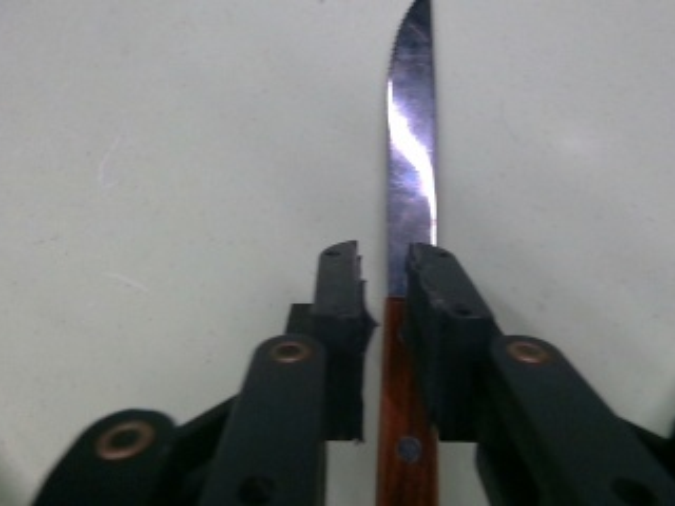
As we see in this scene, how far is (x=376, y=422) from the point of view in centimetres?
10.0

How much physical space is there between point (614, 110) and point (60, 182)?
0.179 m

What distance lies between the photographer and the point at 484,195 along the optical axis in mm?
136

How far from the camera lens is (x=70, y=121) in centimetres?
15.8

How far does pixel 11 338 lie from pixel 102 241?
3.8 cm

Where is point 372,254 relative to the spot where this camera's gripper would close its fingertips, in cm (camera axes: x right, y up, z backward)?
(-0.1, 0.6, -1.2)

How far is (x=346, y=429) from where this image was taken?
7.7 centimetres

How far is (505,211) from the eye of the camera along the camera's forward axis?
13.4cm

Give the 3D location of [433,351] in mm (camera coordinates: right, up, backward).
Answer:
(16, -16, -76)

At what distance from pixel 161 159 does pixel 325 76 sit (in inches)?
2.39

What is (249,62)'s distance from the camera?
0.517 ft

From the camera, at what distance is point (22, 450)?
128 millimetres

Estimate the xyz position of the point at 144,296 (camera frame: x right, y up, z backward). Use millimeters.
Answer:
(-58, -13, -138)

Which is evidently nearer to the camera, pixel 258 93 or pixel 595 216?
pixel 595 216

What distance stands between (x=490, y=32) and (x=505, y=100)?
0.086 ft

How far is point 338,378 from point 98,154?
0.123m

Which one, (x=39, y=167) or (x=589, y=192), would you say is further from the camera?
(x=39, y=167)

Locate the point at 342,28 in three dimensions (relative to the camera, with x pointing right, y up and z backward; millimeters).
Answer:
(2, 78, -158)

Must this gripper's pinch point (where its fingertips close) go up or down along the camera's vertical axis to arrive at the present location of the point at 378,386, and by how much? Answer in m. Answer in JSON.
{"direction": "down", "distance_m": 0.023}

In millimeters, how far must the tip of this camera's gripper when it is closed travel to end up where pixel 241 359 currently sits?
48

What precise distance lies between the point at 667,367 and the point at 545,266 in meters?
0.039

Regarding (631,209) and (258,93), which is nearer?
(631,209)

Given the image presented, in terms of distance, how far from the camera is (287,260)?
13.7 centimetres

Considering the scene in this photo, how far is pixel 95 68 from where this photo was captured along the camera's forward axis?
16.3 centimetres

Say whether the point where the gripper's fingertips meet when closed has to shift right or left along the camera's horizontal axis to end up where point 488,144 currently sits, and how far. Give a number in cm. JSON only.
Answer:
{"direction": "right", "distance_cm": 3.6}
